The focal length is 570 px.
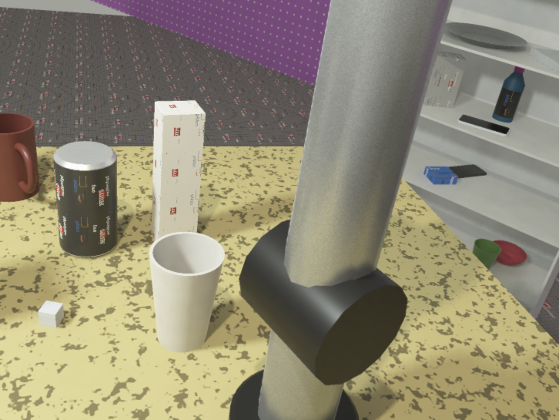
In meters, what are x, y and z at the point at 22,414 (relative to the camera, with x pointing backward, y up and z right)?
(-0.484, -0.171, -0.214)

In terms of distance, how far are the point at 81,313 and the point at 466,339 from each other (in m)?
0.417

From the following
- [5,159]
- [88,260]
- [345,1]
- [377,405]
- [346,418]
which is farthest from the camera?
[5,159]

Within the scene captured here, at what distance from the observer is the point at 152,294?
0.633 m

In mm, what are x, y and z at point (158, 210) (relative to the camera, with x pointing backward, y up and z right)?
(-683, -1, -144)

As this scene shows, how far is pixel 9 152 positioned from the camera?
0.715m

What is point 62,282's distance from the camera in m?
0.630

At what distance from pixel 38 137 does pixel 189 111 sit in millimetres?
2343

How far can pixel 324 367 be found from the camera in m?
0.376

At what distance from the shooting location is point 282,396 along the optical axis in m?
0.432

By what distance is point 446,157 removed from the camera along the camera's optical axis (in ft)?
6.660

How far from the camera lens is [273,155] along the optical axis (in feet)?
3.198

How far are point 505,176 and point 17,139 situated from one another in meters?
1.659

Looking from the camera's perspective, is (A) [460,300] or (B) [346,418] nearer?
(B) [346,418]

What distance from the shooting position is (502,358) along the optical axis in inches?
24.36

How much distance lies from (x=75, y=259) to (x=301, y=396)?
0.359 m

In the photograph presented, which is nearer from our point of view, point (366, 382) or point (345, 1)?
point (345, 1)
